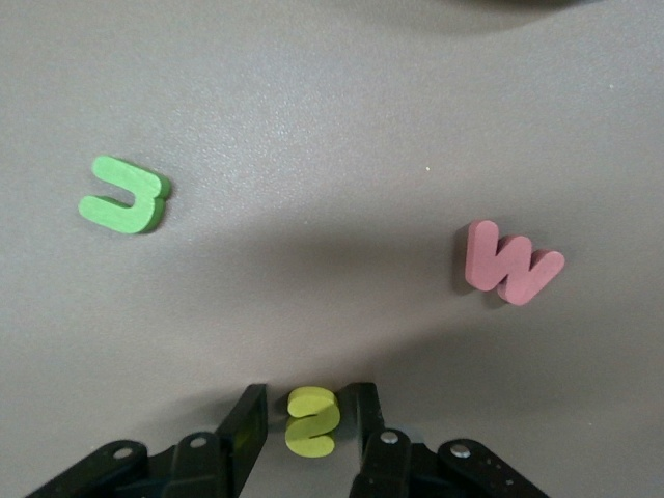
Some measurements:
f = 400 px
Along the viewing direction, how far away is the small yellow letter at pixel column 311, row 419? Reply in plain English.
Maybe 14.8 cm.

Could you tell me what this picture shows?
A black two-fingered gripper reaches around a yellow S on a plain grey surface, with a green letter shaped like a J or U and a pink W lying farther away.

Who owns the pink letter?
The photo can't tell me that.

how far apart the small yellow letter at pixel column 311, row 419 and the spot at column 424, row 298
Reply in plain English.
Somewhere around 6.2 cm.

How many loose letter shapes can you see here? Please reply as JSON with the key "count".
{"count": 3}

